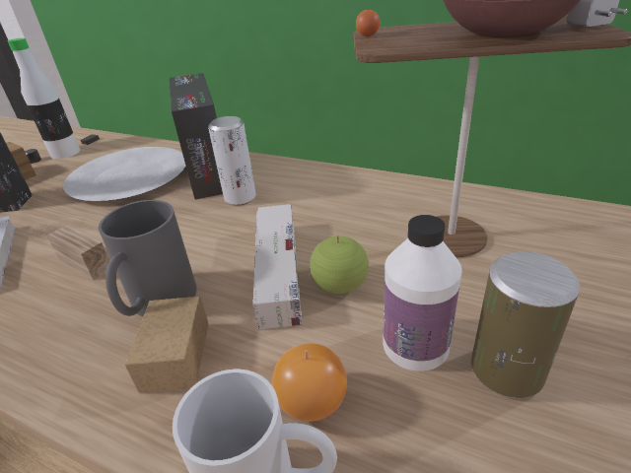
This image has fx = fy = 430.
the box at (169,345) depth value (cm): 42
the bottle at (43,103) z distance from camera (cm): 86
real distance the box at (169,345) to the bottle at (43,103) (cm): 70
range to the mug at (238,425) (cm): 35
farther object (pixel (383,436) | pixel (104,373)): pixel (104,373)
